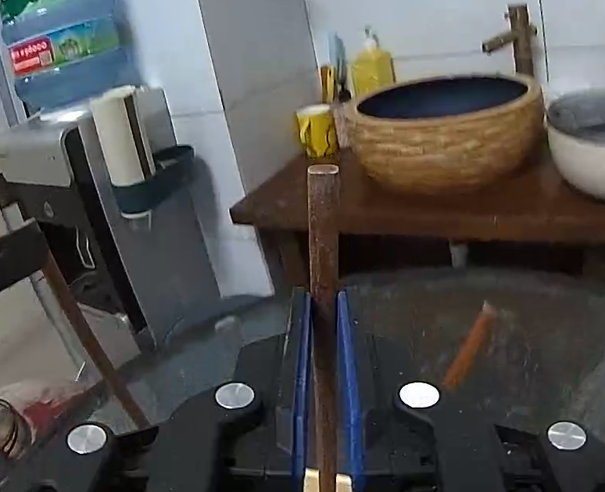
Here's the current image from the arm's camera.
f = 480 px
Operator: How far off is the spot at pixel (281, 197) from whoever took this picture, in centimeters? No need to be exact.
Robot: 96 centimeters
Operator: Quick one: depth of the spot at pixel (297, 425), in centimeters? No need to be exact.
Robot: 8 centimeters
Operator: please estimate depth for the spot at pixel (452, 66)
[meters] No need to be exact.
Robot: 1.04 meters
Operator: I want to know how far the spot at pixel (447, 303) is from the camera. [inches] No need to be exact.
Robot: 22 inches
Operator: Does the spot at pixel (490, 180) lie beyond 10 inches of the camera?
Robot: Yep
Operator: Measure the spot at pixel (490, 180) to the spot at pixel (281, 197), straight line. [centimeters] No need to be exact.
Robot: 41 centimeters
